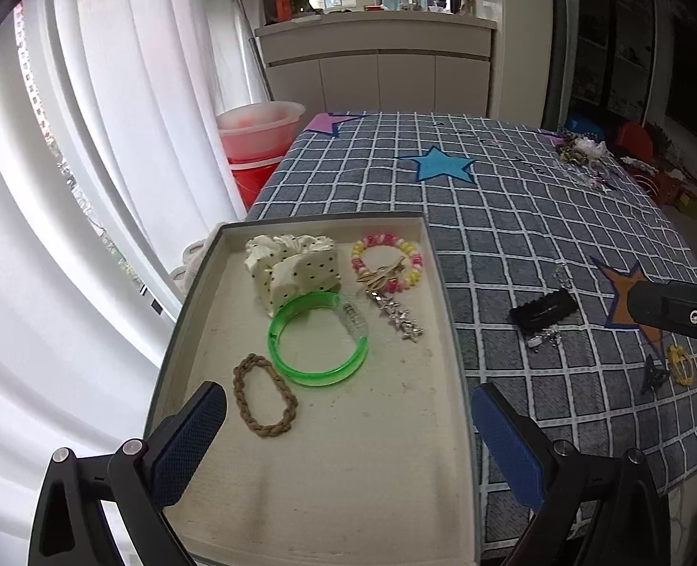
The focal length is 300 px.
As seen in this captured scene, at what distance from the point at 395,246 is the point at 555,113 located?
154.8 cm

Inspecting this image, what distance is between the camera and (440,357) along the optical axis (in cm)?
20.9

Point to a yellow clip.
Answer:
(680, 364)

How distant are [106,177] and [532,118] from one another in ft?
5.68

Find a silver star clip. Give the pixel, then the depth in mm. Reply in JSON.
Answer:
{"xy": [400, 319], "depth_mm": 227}

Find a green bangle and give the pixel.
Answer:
(318, 340)

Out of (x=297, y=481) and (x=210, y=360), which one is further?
(x=210, y=360)

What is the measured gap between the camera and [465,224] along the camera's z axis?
31.2 cm

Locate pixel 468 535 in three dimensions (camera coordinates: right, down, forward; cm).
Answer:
(6.6, 13.5, 10.7)

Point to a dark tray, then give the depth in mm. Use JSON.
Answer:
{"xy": [393, 403], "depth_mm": 188}

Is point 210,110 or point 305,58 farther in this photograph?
point 305,58

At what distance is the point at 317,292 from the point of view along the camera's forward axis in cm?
23.9

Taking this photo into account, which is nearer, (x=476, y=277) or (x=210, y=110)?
(x=476, y=277)

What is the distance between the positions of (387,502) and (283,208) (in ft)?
1.08

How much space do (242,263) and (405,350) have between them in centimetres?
18.7

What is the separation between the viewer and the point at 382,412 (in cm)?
18.5

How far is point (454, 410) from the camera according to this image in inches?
6.73

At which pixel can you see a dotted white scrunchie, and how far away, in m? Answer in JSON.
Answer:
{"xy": [292, 264], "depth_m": 0.214}

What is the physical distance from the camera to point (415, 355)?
0.21m

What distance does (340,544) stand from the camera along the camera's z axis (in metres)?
0.13

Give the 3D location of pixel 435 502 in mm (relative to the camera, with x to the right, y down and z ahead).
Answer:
(54, 134, 141)

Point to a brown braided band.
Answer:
[263, 396]

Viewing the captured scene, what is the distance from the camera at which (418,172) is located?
1.295ft
